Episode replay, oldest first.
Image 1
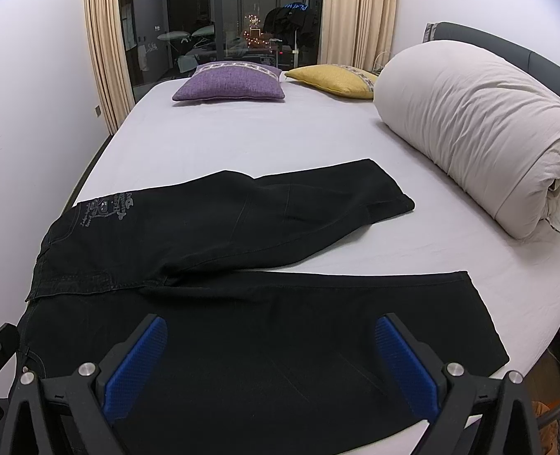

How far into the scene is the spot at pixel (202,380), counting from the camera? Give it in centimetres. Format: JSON {"result_cm": 22.7}
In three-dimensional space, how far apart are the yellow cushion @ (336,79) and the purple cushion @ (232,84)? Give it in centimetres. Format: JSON {"result_cm": 44.9}
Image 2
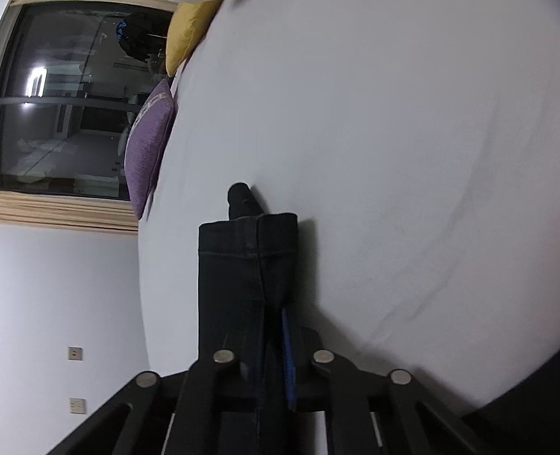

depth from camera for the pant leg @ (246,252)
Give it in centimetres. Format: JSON {"result_cm": 12.9}
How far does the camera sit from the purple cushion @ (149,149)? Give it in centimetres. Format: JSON {"result_cm": 67.5}
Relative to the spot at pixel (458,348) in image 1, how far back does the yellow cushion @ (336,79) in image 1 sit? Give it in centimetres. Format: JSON {"result_cm": 69.9}
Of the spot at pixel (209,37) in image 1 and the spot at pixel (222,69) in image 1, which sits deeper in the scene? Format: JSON {"result": "spot at pixel (209,37) in image 1"}
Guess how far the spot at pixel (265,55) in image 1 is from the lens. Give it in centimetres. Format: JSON {"result_cm": 223.8}
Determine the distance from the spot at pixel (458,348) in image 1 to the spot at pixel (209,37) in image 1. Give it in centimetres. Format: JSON {"result_cm": 360.6}
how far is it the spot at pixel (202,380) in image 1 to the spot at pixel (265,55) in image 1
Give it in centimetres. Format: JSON {"result_cm": 283.6}
